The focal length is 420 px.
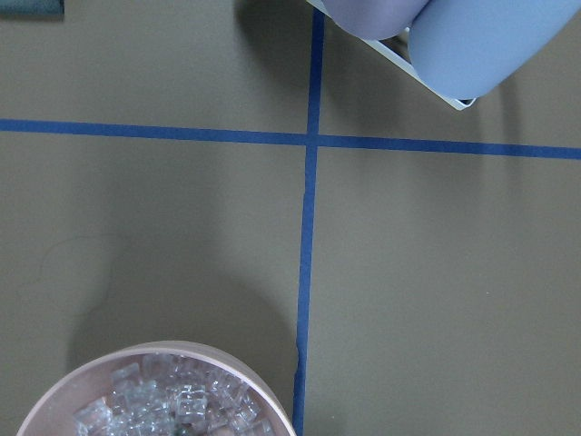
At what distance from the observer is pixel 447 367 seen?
37.8 centimetres

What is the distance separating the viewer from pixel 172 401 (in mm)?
338

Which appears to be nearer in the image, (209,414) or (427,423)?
(209,414)

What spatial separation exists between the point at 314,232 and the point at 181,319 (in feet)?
0.459

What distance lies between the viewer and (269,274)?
369mm

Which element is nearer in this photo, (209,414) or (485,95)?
(209,414)

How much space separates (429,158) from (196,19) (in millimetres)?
234

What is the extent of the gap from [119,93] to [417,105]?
0.842 feet

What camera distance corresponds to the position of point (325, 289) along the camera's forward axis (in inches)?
14.61

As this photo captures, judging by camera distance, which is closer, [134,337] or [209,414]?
[209,414]

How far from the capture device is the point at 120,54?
14.04 inches

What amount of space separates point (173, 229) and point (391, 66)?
0.236 m

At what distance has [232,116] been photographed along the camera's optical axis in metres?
0.362

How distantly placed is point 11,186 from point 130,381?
0.638ft

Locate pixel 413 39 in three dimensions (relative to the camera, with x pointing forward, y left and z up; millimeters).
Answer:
(294, -85, 124)

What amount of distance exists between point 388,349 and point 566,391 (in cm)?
16.9

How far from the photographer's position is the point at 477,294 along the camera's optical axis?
1.231ft

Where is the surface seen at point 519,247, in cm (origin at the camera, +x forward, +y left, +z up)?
(37.4, -20.3, -2.7)

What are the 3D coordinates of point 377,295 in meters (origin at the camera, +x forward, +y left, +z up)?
(0.373, -0.076, -0.070)

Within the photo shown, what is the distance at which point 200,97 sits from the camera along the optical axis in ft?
1.181

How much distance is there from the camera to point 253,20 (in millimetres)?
358
